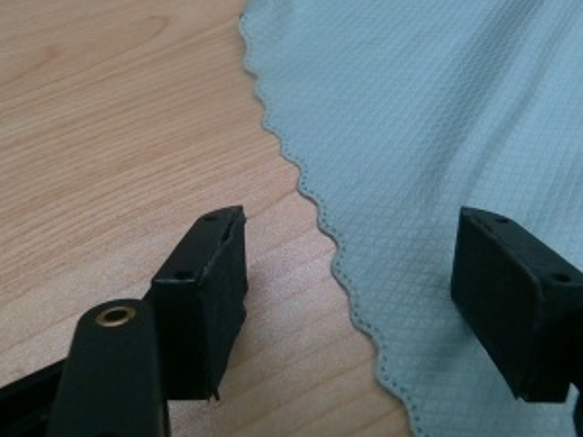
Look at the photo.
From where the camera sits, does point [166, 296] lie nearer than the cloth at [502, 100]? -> yes
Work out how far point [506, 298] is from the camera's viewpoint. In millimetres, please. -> approx. 72 mm
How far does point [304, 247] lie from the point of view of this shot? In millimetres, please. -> approx. 113 mm
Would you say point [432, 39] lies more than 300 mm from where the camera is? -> no
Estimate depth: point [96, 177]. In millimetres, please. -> approx. 127 mm
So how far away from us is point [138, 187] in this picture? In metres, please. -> approx. 0.125 m
